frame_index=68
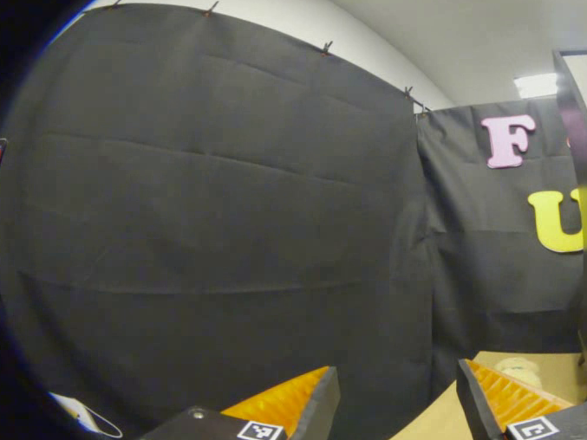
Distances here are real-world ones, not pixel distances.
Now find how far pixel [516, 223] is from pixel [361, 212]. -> Just about 75.8 cm.
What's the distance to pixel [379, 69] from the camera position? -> About 197.1 cm from the camera.
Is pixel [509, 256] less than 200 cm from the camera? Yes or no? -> yes
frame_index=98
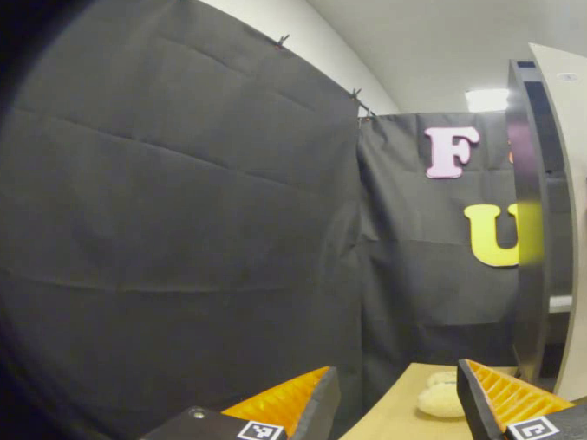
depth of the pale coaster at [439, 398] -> It's about 48.0 cm away.
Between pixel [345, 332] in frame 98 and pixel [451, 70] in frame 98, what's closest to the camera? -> Pixel [345, 332] in frame 98 sits closer.
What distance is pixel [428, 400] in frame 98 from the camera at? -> That's 49.2 cm.
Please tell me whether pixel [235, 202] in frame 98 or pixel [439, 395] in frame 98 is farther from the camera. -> Pixel [235, 202] in frame 98 is more distant.
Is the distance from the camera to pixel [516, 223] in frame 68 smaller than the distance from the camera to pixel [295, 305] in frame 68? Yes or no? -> no
